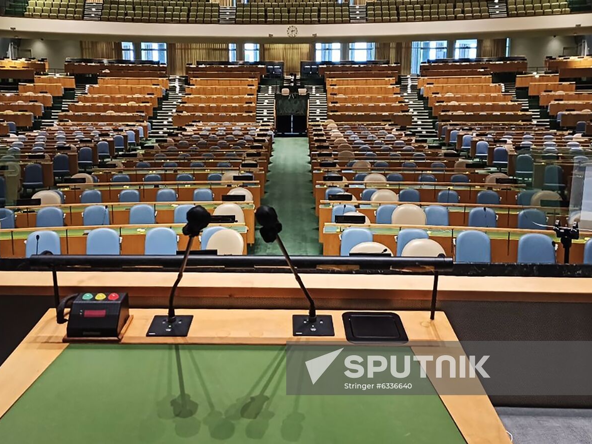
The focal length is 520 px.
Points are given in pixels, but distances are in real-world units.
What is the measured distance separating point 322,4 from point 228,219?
891 inches

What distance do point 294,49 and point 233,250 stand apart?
22473mm

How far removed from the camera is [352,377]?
1.48 meters

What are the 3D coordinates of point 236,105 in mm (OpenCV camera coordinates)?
(-1922, -3793, 16881)

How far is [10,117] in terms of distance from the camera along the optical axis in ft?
46.2

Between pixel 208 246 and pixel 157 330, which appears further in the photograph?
pixel 208 246

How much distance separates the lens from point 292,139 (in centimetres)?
1638

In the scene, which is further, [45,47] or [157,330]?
[45,47]

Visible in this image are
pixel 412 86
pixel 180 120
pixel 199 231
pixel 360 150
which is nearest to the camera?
pixel 199 231

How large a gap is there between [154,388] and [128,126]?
1385 centimetres

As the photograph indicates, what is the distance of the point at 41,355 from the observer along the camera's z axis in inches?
60.0

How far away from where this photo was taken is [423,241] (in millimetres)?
4308

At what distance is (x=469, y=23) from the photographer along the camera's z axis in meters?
20.3

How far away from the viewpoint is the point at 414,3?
2239 cm

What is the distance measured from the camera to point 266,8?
72.2 feet

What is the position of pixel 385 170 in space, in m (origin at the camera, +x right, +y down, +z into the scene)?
(1.44, -0.82, 8.36)

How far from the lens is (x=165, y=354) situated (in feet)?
5.02

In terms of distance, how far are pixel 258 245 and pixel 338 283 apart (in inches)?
176

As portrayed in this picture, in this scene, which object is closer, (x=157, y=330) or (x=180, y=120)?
(x=157, y=330)

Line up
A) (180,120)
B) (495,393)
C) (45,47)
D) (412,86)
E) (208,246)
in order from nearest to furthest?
(495,393) < (208,246) < (180,120) < (412,86) < (45,47)

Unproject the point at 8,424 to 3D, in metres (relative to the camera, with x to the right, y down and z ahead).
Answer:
(-0.70, 0.50, 1.26)

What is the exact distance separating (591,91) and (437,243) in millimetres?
15960

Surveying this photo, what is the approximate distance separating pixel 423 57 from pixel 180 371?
85.2ft
